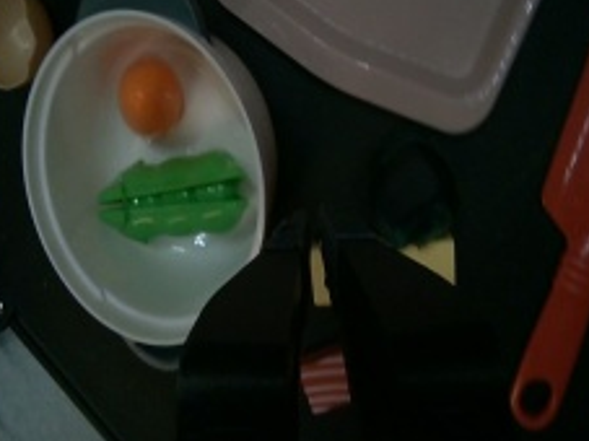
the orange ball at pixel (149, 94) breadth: 3.2 centimeters.
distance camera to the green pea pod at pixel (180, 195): 21.4 centimeters.
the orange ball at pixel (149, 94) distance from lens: 21.1 centimeters.
